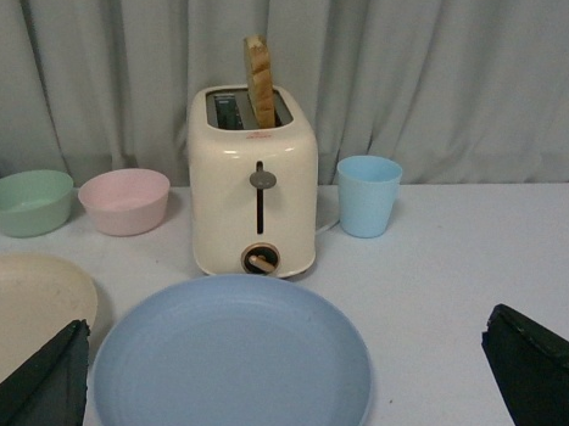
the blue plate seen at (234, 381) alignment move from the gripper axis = left by 0.002 meters, down by 0.256 meters
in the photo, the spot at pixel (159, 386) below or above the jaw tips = below
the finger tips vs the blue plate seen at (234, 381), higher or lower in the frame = higher
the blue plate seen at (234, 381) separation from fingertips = 0.328 meters
